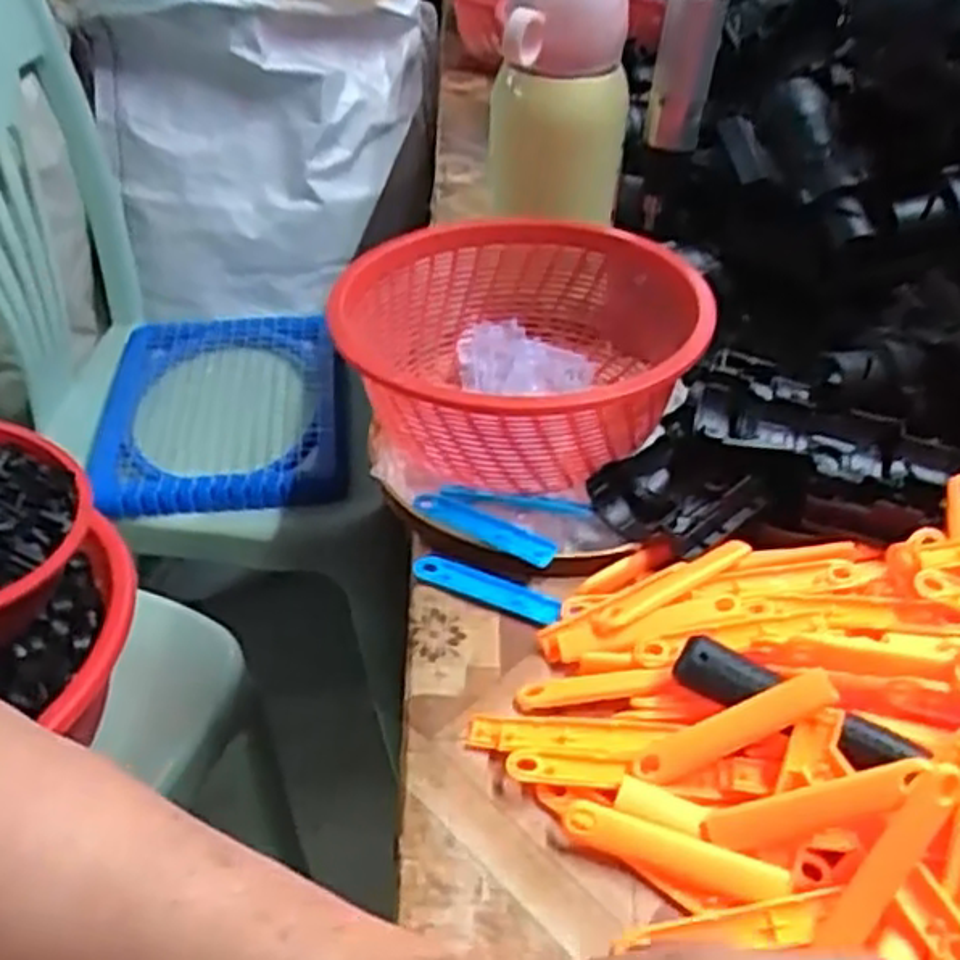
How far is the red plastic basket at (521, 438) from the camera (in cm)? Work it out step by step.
Edge pixels: (327, 324), (716, 324)
Actual size ≈ 19.7 cm
Size in the image = 716 - 327 = 389 px
Focal length ≈ 990 px
Depth = focal length · actual size / size in the image = 990 · 19.7 / 389 = 50.1 cm
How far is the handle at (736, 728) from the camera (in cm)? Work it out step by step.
Edge pixels: (636, 775), (831, 681)
Actual size ≈ 7.8 cm
Size in the image = √((831 - 636)² + (775 - 681)²) = 216 px
Depth = focal length · actual size / size in the image = 990 · 7.8 / 216 = 35.8 cm
